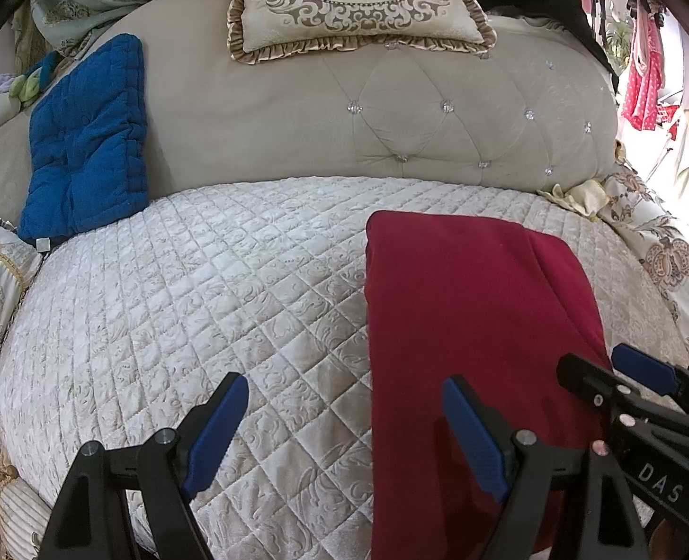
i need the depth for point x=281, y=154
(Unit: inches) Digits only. 19.8
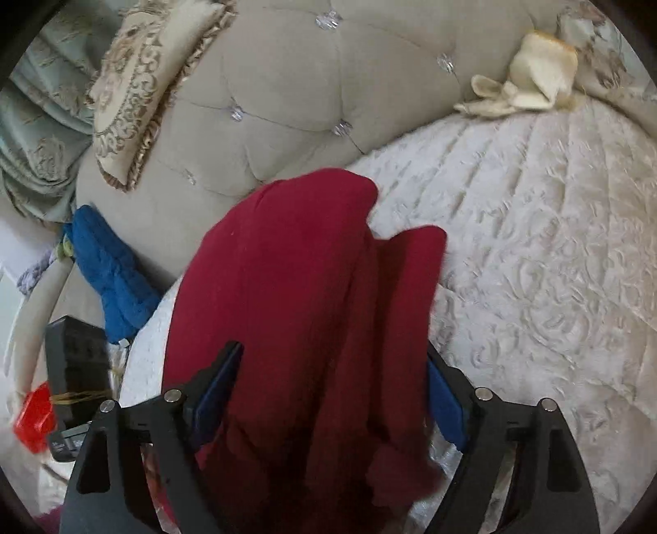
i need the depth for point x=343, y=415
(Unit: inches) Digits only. 3.3
